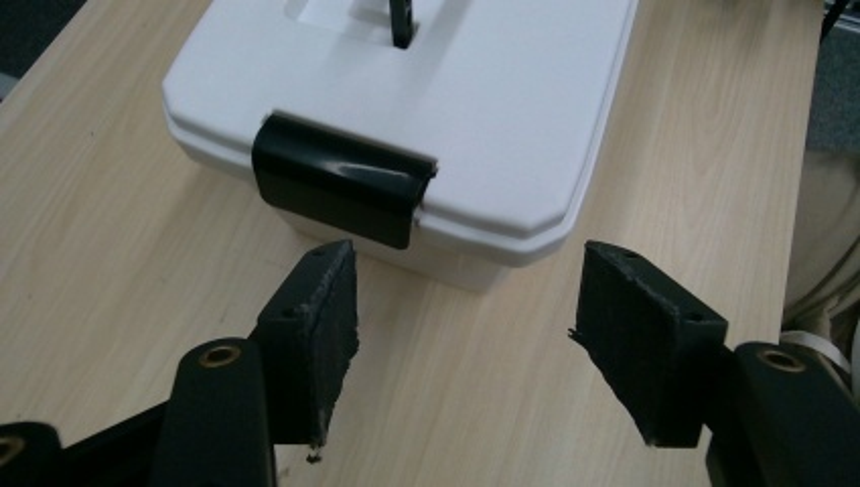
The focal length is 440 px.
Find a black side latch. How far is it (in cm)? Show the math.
Pixel: (341, 181)
Endpoints: (251, 149), (417, 205)
Apparent size = √((417 - 251)² + (205 - 149)²) = 175 px
Actual size ≈ 6.8 cm
Depth = focal length × actual size / apparent size = 440 × 6.8 / 175 = 17.1 cm
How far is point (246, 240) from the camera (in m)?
0.31
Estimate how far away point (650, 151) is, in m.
0.33
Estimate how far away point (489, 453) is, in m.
0.26
